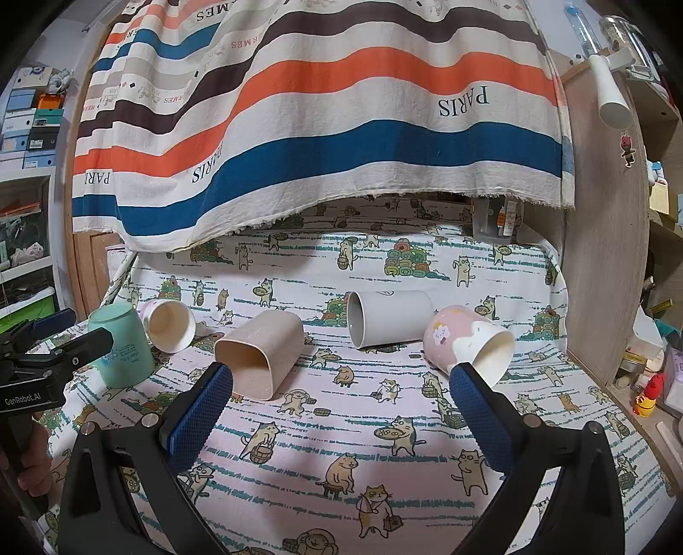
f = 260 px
**Point x=138, y=411 is how far from the camera? Give it in millimeters. Digits only.**
196

**If I'm looking through this camera, how far away is point x=306, y=241? Give it in millimeters. Digits only.**
443

**Can you tell how far point x=283, y=95 is from the camera? Give it in millimeters. Digits only.**
299

**Point x=489, y=414 or point x=476, y=288: which one is nearer the camera?**
point x=489, y=414

